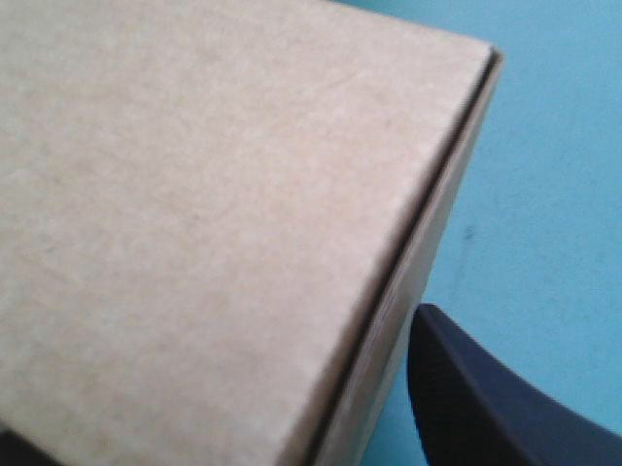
Question: depth of the side wall @ (193, 213)
[1] 0.120 metres
[2] 0.028 metres
[3] 0.046 metres
[4] 0.074 metres
Answer: [4]

Question: quick check: the point at (439, 340) or the point at (60, 232) closer to cam?
[1] the point at (60, 232)
[2] the point at (439, 340)
Answer: [1]

Question: What's the camera's distance to the point at (484, 424)?
[1] 0.035 metres
[2] 0.016 metres
[3] 0.008 metres
[4] 0.074 metres
Answer: [4]

Question: Please tell me the depth of the point at (143, 408) as seen from the camera.
[1] 0.014 metres
[2] 0.028 metres
[3] 0.058 metres
[4] 0.120 metres
Answer: [3]

